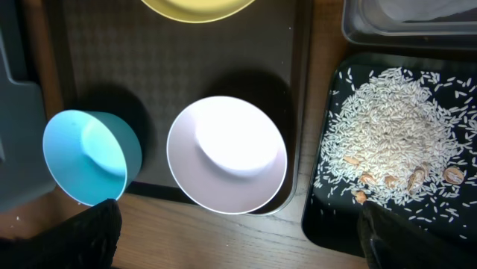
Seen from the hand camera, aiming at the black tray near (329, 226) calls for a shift down.
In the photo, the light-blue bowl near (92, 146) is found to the left of the gripper.
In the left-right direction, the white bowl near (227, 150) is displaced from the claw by 1.1cm left.
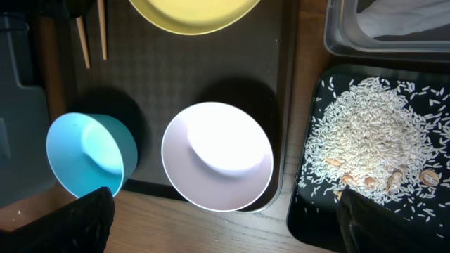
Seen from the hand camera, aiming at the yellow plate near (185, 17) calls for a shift up.
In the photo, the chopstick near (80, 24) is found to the left of the gripper.
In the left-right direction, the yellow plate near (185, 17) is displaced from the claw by 4.4cm left.
